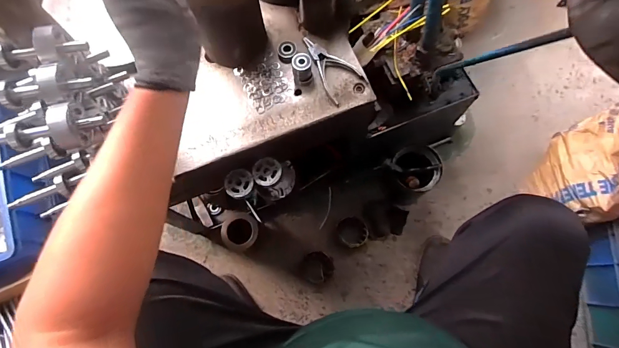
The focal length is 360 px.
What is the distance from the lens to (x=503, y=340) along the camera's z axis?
1.626 ft

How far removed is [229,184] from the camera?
63.2 cm

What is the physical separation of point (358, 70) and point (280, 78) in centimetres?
13.4

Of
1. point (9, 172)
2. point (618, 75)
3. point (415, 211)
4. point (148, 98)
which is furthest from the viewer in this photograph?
point (415, 211)

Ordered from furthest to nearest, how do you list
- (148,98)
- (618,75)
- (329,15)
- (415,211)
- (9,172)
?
(415,211)
(9,172)
(329,15)
(148,98)
(618,75)

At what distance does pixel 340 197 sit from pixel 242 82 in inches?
19.02

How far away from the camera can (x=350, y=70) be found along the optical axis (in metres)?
0.613

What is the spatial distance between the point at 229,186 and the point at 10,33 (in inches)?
13.89

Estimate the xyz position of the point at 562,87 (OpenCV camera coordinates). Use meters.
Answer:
(0.743, -0.256, 1.057)

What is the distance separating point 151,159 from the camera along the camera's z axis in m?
0.353

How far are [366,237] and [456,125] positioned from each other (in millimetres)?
389

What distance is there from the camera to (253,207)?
965 mm

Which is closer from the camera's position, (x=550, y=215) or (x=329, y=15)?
(x=550, y=215)

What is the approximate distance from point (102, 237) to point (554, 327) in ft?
1.919

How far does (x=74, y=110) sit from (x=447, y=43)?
2.135ft

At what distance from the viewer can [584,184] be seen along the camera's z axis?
2.709 feet

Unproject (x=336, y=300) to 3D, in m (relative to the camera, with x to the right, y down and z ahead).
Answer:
(0.070, 0.328, 0.930)

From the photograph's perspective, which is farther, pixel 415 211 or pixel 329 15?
pixel 415 211

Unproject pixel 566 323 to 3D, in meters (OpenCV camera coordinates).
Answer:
(0.360, 0.210, 0.504)

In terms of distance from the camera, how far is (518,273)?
51.8 cm

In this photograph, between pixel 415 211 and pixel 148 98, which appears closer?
pixel 148 98

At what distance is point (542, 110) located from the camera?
3.503 ft

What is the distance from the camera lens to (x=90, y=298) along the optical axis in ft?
1.014
